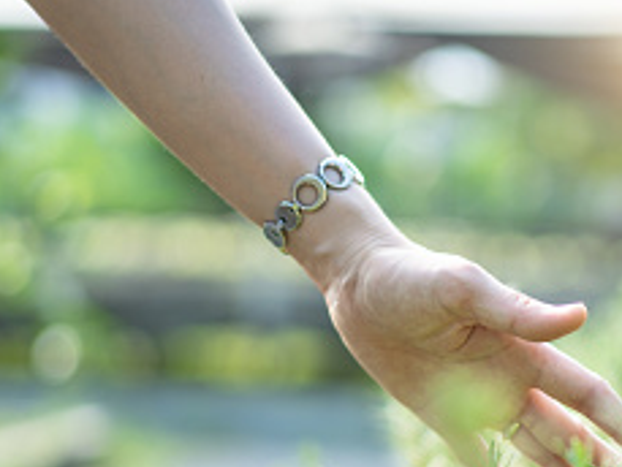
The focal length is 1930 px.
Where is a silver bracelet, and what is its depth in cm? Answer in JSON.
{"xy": [319, 191], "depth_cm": 93.1}
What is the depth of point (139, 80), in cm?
89.2
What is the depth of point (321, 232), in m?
0.941
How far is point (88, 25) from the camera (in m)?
0.888
